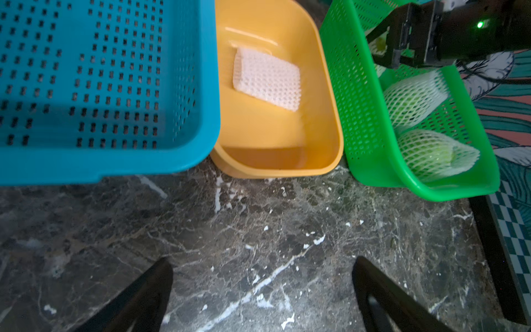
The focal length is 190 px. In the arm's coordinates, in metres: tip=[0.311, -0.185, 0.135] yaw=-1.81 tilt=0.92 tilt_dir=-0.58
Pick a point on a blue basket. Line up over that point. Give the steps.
Blue basket: pixel (109, 100)
Where the gripper would land: (216, 253)
Offset right in the image ≈ -0.126 m
Offset up in the image ≈ 0.142 m
Image right, in the arm's axes = (cos(yaw), sin(yaw)) = (cos(-1.81), sin(-1.81)) = (-0.237, -0.972)
Image up, in the arm's axes = (-sin(yaw), cos(yaw)) = (0.972, -0.237)
Move = offset right × image right + offset up × image up = -0.126 × (-0.237, -0.972) + 0.142 × (0.972, -0.237) = (0.168, 0.089) m
Target = tip + move = (0.311, -0.185) + (0.168, 0.089) = (0.479, -0.096) m
Length of the move = √(0.168² + 0.089²) = 0.190 m
Lined up before moving (within 0.02 m)? 0.190 ≥ 0.02, so no
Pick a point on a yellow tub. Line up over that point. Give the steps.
Yellow tub: pixel (273, 142)
Where the gripper would land: (216, 253)
Offset right in the image ≈ 0.068 m
Offset up in the image ≈ 0.131 m
Image right, in the arm's axes = (cos(yaw), sin(yaw)) = (cos(-1.81), sin(-1.81)) = (-0.237, -0.972)
Image up, in the arm's axes = (-sin(yaw), cos(yaw)) = (0.972, -0.237)
Move = offset right × image right + offset up × image up = 0.068 × (-0.237, -0.972) + 0.131 × (0.972, -0.237) = (0.111, -0.097) m
Target = tip + move = (0.311, -0.185) + (0.111, -0.097) = (0.422, -0.282) m
Length of the move = √(0.111² + (-0.097)²) = 0.147 m
Lined up before moving (within 0.02 m)? 0.147 ≥ 0.02, so no
